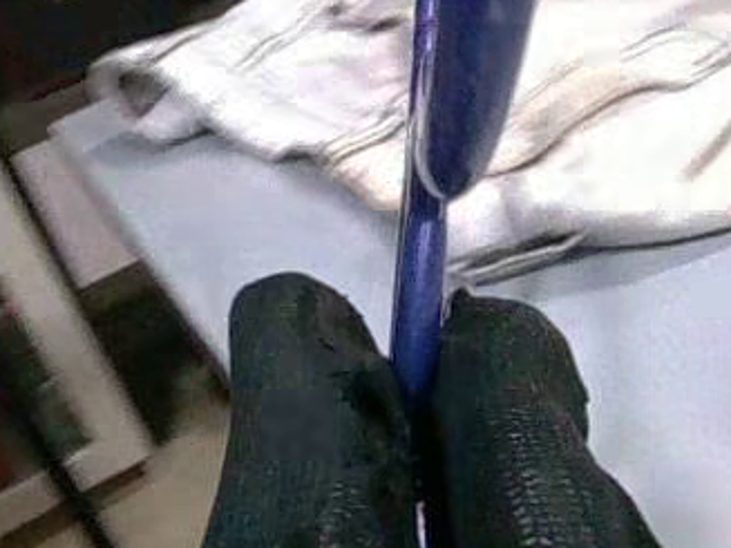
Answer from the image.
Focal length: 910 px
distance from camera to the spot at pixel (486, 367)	78 millimetres
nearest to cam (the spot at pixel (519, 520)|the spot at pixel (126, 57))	the spot at pixel (519, 520)
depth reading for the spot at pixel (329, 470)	64 millimetres
